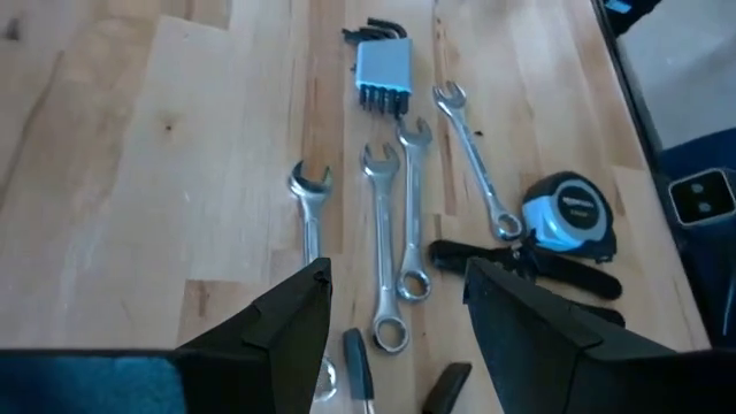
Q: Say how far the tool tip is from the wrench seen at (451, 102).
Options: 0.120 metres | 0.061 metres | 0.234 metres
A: 0.234 metres
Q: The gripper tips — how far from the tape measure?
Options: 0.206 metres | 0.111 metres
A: 0.206 metres
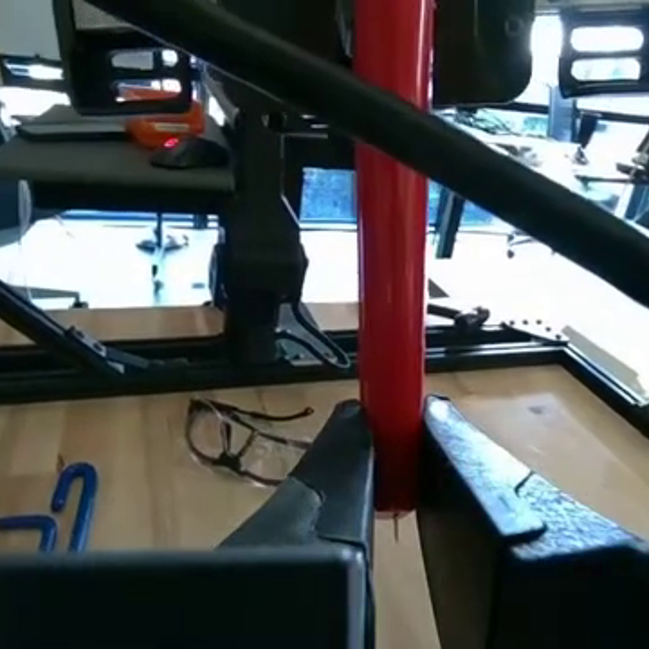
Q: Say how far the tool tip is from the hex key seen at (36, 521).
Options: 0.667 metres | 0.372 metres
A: 0.372 metres
